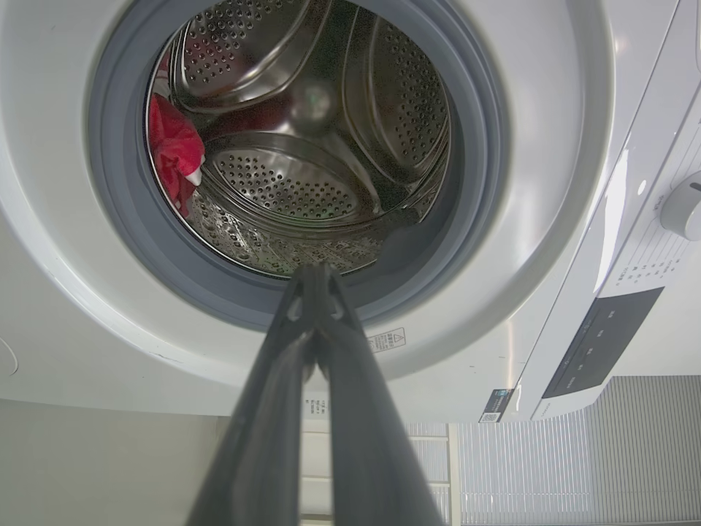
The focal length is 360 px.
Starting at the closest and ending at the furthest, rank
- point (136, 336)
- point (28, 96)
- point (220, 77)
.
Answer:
point (28, 96), point (136, 336), point (220, 77)

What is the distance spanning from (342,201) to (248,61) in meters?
0.313

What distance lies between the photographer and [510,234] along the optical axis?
1.077 ft

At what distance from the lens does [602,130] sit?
0.881 ft

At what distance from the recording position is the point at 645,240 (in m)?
0.330

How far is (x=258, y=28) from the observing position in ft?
1.902

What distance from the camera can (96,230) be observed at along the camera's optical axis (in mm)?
322

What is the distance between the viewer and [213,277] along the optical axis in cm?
39.0

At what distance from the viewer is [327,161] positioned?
70.6 cm

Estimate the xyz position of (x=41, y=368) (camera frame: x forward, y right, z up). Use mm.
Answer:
(400, -373, -129)

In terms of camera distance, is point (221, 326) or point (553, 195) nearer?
point (553, 195)

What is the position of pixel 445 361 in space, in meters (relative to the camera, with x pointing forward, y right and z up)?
(0.390, 0.100, -0.105)

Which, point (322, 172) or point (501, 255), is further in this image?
point (322, 172)

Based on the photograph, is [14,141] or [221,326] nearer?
[14,141]

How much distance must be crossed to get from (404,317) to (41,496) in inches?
28.36

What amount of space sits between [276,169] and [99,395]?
1.576 ft

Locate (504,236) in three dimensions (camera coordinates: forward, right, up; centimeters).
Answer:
(32.9, 13.6, 2.4)

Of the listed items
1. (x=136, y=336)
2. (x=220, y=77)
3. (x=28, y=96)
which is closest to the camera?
(x=28, y=96)

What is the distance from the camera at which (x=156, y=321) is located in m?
0.383

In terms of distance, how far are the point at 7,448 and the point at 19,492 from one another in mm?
86

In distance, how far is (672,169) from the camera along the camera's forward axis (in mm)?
291

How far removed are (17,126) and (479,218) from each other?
1.310ft

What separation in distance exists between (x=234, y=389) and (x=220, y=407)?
1.97 inches
